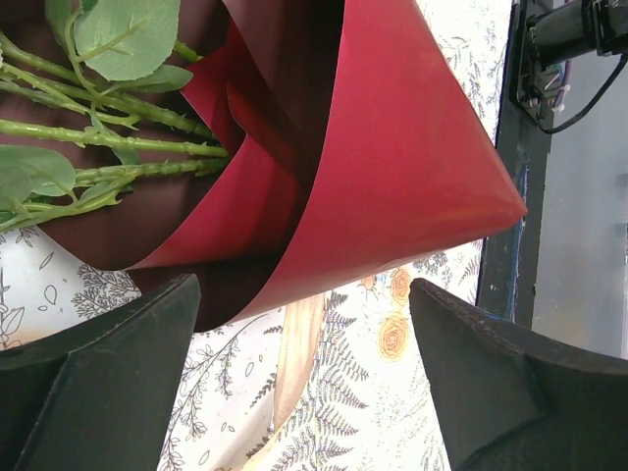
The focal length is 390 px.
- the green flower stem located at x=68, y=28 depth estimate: 5 inches
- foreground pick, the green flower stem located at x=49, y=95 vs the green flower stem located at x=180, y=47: the green flower stem located at x=49, y=95
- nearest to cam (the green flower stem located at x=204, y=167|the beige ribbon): the green flower stem
